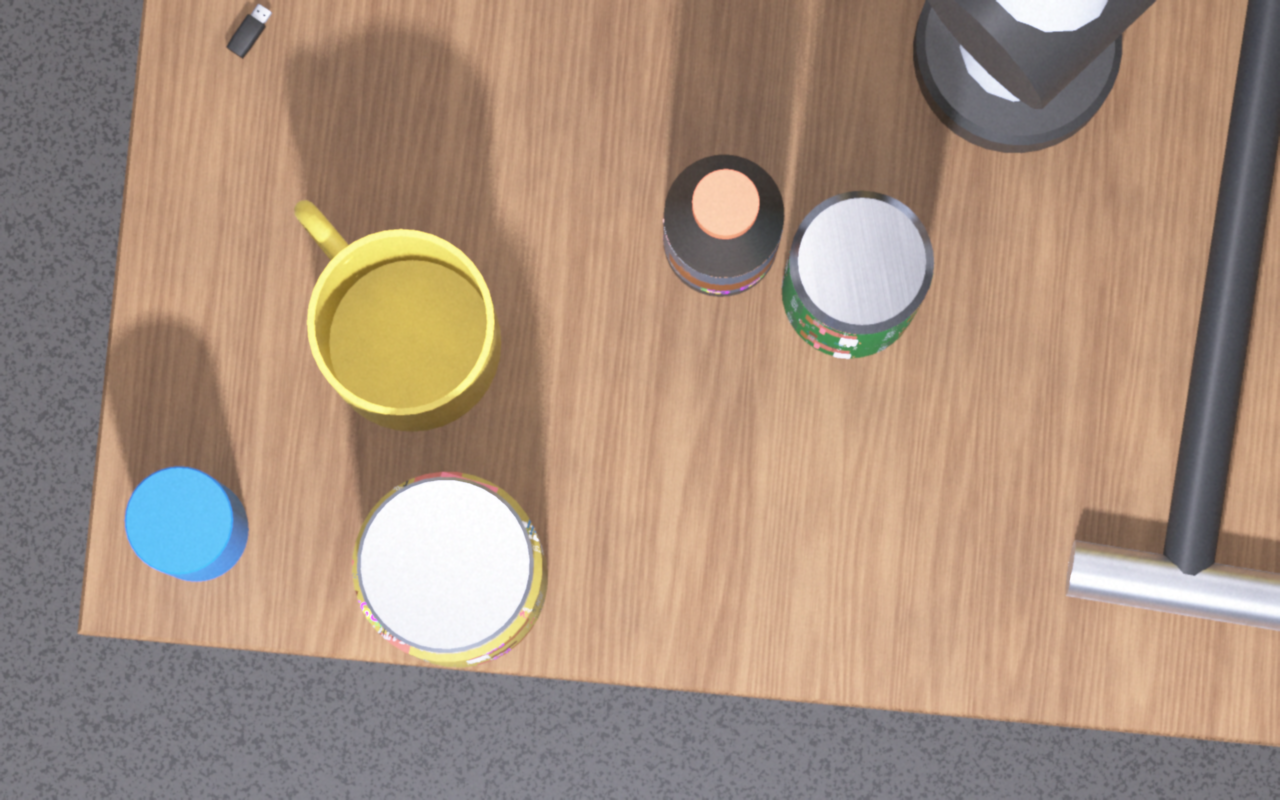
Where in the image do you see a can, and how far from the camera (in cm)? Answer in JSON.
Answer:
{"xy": [856, 274], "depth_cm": 191.7}

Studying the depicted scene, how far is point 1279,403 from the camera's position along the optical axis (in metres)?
2.034

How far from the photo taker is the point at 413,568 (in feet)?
6.201

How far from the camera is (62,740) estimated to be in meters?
2.927

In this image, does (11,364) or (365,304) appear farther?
(11,364)

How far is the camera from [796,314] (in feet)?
6.486

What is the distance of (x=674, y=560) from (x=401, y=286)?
186 mm

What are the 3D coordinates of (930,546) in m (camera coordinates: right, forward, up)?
(0.140, 2.029, -0.070)

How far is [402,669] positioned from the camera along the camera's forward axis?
9.614 feet

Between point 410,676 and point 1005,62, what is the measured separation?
1.175 m

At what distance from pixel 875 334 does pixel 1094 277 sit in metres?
0.163

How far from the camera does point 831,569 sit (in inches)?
79.84

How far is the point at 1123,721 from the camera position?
6.632 feet

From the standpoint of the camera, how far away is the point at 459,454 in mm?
2033

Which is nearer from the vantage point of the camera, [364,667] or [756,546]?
[756,546]

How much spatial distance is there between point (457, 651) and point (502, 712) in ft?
3.426

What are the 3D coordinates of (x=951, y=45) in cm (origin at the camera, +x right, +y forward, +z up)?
(14.9, 201.4, 16.9)

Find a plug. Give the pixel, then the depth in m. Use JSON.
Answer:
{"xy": [249, 31], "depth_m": 2.044}
